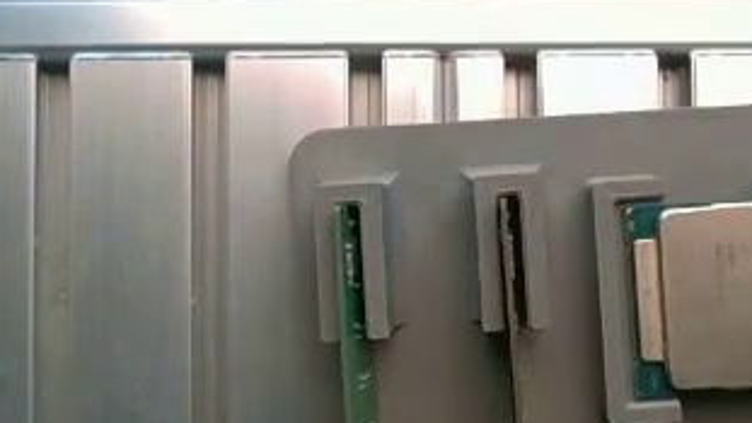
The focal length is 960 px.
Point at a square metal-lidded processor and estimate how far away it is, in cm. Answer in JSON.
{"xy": [738, 262], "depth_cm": 22.4}
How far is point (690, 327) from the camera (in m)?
0.223
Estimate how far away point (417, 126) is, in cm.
23.9
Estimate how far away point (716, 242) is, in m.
0.224
